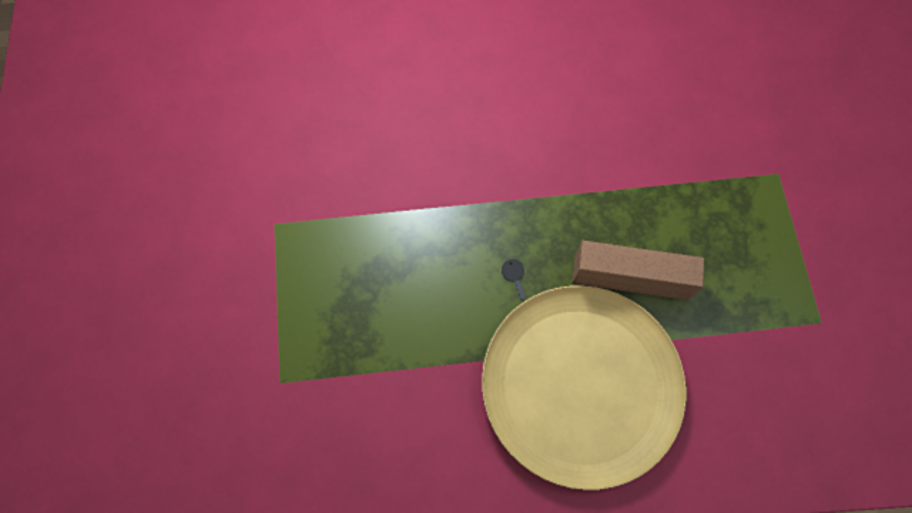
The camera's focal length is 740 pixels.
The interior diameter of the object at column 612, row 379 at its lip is 9 inches.
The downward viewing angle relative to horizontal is 70 deg.
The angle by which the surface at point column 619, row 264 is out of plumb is 90 deg.
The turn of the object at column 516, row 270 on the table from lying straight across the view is 55 deg.
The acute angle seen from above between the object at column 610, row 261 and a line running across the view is 9 deg.
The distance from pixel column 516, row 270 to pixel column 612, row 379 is 7 inches.
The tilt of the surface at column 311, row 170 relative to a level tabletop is 0 deg.
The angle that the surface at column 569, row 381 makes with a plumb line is 90 deg.
